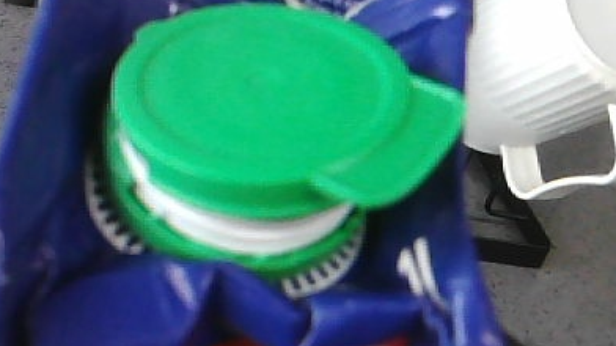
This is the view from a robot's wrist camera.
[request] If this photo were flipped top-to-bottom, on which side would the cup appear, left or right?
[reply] right
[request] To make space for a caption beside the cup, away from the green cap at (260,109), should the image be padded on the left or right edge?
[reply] right
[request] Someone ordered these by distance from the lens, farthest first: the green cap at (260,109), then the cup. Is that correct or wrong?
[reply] wrong
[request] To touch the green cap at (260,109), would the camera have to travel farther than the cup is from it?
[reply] no
